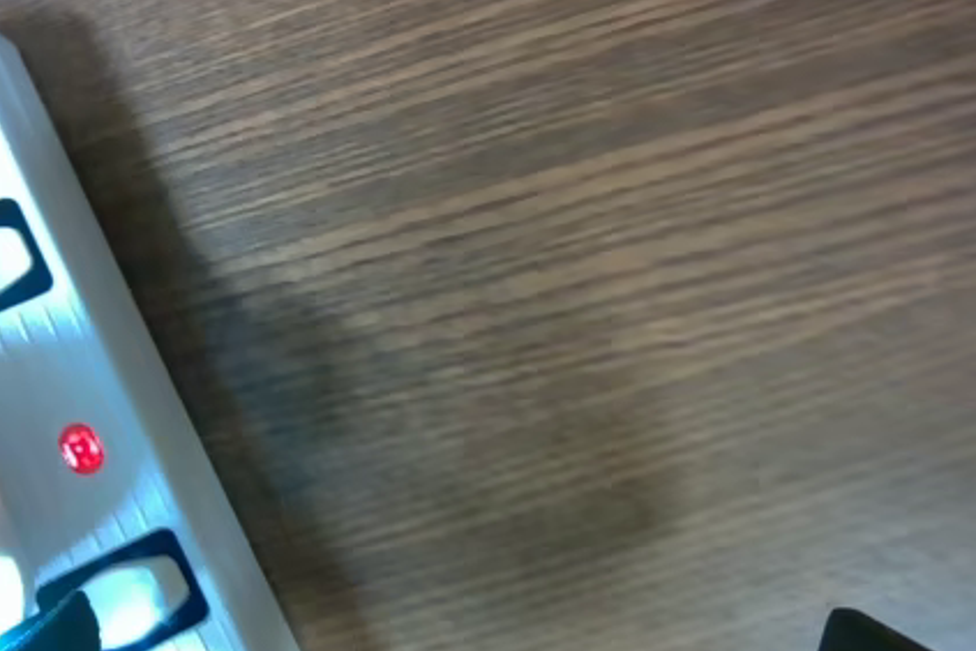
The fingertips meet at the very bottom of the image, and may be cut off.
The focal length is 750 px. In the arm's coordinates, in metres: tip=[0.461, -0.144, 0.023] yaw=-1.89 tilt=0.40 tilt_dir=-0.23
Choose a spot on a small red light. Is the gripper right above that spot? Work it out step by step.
Small red light: pixel (81, 449)
Where the gripper would land: (463, 571)
Offset right in the image ≈ -0.056 m
Offset up in the image ≈ 0.023 m
Image right, in the arm's axes = (cos(yaw), sin(yaw)) = (cos(-1.89), sin(-1.89)) = (-0.314, -0.949)
Image up, in the arm's axes = (-sin(yaw), cos(yaw)) = (0.949, -0.314)
Move = offset right * image right + offset up * image up = -0.056 * (-0.314, -0.949) + 0.023 * (0.949, -0.314) = (0.039, 0.046) m
Goal = tip + move = (0.461, -0.144) + (0.039, 0.046) = (0.500, -0.098) m
Length of the move = sqrt(0.039^2 + 0.046^2) = 0.060 m
Lined up (within 0.02 m)? 0.060 >= 0.02, so no
